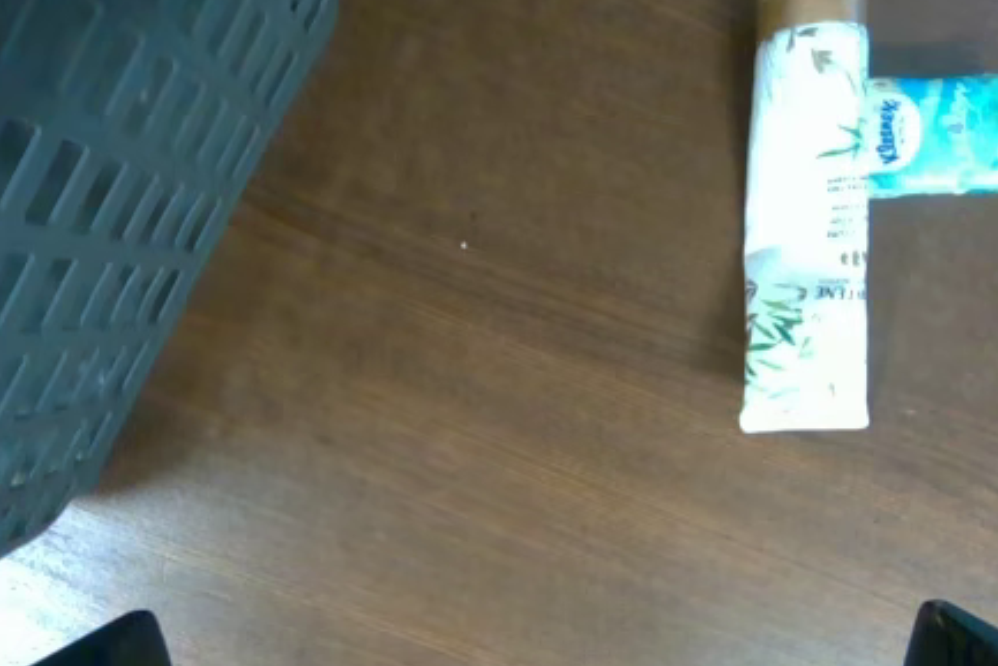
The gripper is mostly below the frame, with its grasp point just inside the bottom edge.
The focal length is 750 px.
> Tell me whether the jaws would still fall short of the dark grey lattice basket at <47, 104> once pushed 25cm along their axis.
nope
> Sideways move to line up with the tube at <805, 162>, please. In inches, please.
4.6in right to line up with the tube at <805, 162>.
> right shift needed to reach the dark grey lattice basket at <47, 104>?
nope
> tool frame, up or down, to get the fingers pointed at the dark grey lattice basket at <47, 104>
In the gripper's own frame, pointing straight at the dark grey lattice basket at <47, 104> requires the gripper to move up.
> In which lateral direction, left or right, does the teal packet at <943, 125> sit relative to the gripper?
Pretty sure it's right.
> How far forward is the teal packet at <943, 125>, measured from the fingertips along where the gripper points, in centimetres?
Around 28.9cm forward.
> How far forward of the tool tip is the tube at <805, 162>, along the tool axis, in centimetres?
27.1cm ahead.
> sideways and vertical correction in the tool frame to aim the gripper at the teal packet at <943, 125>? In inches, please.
The in-plane displacement from the gripper axis to the teal packet at <943, 125> amounts to 7.2in right and 1.1in up.
